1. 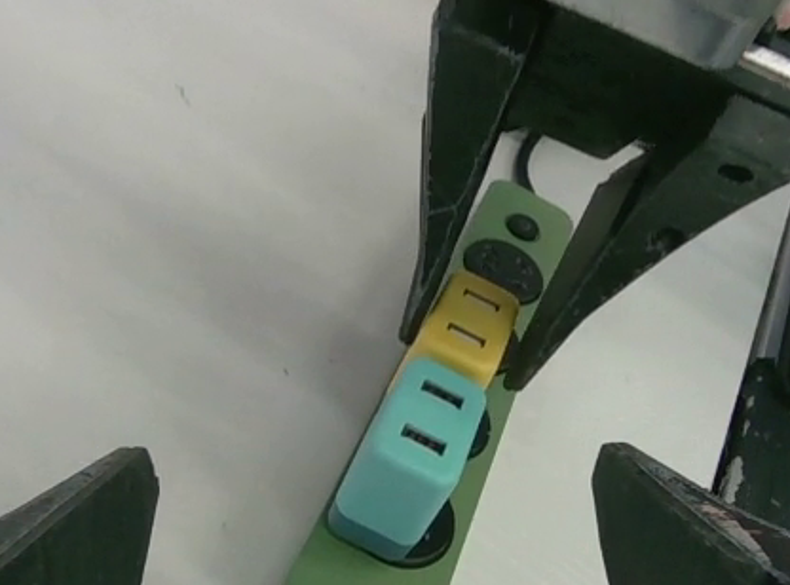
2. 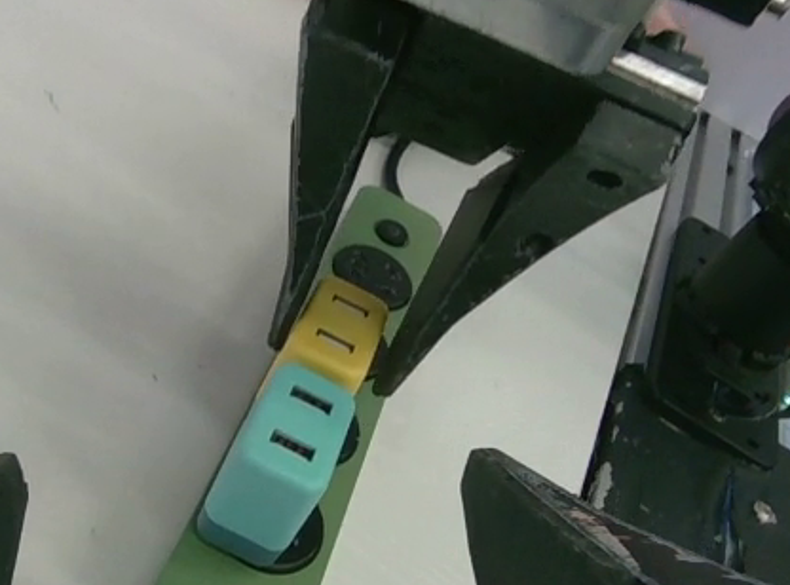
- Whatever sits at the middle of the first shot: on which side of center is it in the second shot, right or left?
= left
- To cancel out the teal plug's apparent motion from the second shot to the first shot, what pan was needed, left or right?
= right
